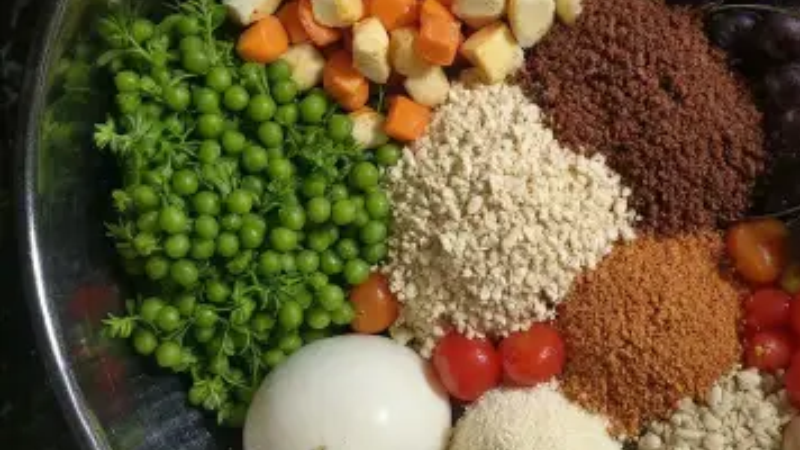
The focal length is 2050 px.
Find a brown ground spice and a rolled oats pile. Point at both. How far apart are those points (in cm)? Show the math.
Brown ground spice: at (652, 106), depth ~ 78.3 cm
Rolled oats pile: at (495, 219), depth ~ 78.1 cm
Difference in the image plane ~ 7.4 cm
Depth difference = 78.3 - 78.1 = 0.2 cm
Distance = sqrt(difference in the image plane**2 + depth difference**2) = sqrt(7.4**2 + 0.2**2) = 7.4 cm
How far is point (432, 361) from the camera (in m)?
0.802
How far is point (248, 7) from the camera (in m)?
0.795
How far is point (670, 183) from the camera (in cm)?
78.6
